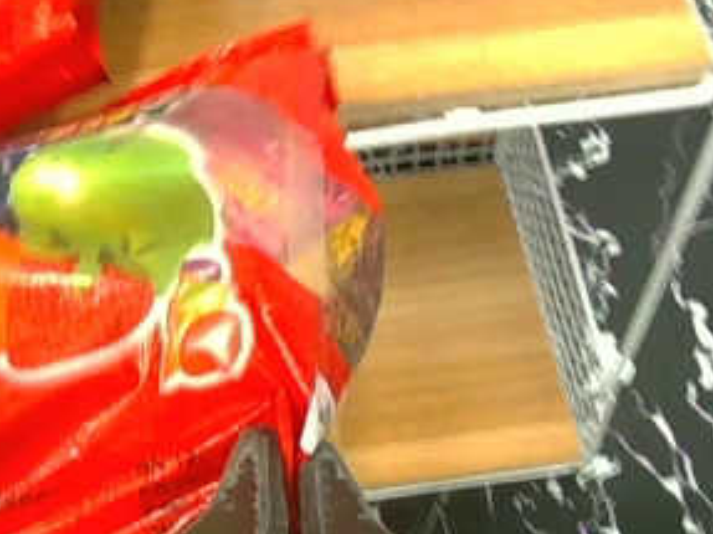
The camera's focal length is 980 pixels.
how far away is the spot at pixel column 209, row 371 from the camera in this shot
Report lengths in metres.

around 0.137 metres

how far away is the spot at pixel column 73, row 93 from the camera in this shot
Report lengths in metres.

around 0.241 metres

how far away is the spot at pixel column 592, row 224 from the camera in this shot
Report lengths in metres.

around 0.563 metres

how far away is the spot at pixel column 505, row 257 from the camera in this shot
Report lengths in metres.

around 0.538 metres

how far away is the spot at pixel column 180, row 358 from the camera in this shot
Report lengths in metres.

around 0.139 metres

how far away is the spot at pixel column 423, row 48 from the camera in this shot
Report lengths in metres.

around 0.283 metres

